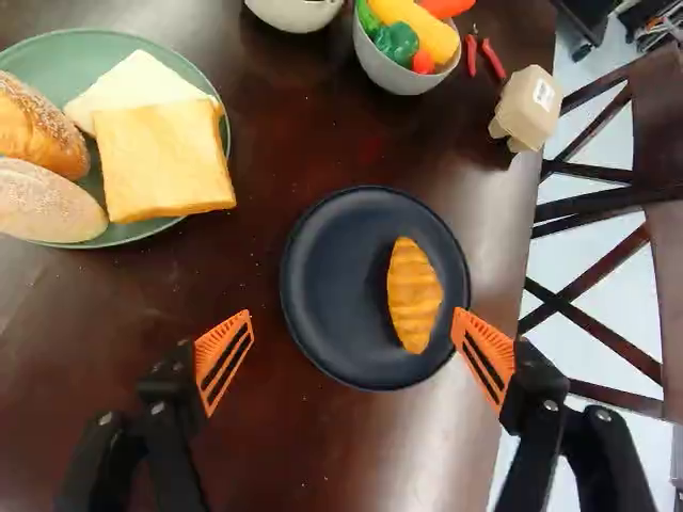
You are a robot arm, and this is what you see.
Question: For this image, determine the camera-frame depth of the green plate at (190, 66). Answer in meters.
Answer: Approximately 0.295 meters

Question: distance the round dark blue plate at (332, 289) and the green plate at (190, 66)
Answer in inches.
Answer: Approximately 12.4 inches

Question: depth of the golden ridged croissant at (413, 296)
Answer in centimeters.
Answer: Approximately 30.1 centimeters

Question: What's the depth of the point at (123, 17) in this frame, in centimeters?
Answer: Approximately 30.2 centimeters

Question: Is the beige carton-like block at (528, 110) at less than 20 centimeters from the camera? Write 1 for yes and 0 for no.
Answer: 0

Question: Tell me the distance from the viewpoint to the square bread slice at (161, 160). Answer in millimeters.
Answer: Approximately 247 millimeters

